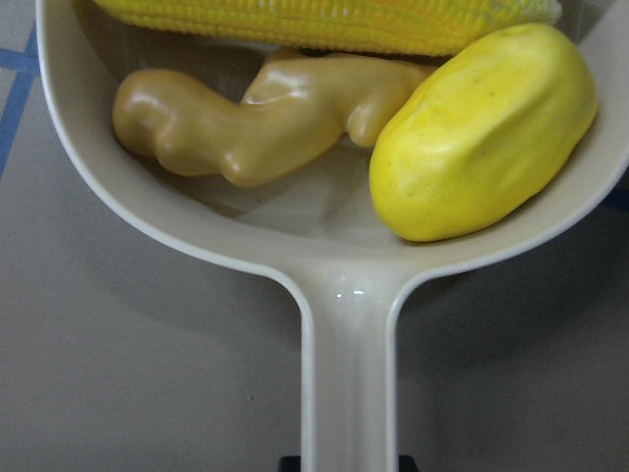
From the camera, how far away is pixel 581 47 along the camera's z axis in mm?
190

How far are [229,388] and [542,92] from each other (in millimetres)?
170

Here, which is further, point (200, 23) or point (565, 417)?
point (565, 417)

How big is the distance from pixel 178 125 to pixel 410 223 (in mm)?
94

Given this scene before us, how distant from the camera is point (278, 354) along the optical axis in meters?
0.204

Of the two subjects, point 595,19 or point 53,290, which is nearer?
point 595,19

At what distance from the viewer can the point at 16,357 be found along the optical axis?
0.207m

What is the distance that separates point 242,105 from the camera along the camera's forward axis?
181mm

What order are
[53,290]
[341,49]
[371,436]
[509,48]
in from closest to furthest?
1. [371,436]
2. [509,48]
3. [341,49]
4. [53,290]

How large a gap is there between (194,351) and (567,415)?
6.46 inches

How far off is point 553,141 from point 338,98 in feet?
0.263

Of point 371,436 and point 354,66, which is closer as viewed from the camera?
point 371,436

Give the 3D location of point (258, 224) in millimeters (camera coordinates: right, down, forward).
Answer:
(-24, -6, 194)

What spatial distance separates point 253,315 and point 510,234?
113 millimetres

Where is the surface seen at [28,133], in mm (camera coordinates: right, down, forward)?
(-141, -52, 224)

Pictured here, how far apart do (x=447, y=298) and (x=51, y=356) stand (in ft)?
0.591

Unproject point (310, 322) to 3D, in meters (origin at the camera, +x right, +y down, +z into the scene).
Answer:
(-0.002, 0.026, 0.140)

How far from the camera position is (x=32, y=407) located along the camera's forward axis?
204 mm

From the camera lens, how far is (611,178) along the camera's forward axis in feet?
0.495

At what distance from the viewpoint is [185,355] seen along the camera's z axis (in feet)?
0.671

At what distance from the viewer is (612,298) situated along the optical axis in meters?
0.201

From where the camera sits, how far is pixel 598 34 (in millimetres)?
184

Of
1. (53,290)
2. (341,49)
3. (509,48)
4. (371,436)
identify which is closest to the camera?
(371,436)
